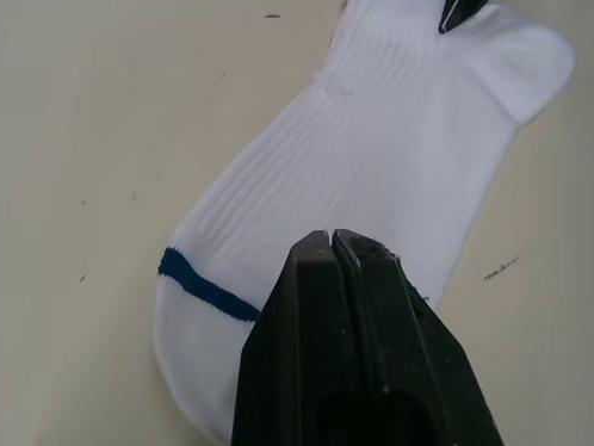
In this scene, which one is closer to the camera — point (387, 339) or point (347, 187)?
point (387, 339)

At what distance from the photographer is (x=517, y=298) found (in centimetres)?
15.2

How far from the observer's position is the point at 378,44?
0.652 ft

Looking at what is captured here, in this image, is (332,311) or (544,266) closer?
(332,311)

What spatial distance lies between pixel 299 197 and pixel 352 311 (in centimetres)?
8.5

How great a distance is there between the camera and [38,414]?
13.1 cm

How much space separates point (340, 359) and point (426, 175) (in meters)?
0.12

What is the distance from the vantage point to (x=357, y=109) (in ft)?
0.59

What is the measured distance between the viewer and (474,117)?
0.603ft

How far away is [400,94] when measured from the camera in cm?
18.6

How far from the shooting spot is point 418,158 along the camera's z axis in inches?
6.70

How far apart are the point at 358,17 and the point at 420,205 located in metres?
0.10

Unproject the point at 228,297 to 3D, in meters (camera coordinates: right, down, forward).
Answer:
(-0.018, 0.019, 0.125)

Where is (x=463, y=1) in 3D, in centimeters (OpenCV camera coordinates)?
(7.0, -9.3, 19.6)

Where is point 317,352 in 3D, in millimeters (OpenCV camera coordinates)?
(3, 16, 61)

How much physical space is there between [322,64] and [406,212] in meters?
0.08

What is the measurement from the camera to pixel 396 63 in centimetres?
19.5

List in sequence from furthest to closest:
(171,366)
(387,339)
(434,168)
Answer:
(434,168), (171,366), (387,339)

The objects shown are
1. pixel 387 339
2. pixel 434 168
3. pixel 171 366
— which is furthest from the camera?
pixel 434 168

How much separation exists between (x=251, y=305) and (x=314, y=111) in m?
0.09

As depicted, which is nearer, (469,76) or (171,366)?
(171,366)

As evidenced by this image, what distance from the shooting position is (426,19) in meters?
0.20

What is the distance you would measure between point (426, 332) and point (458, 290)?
0.301ft
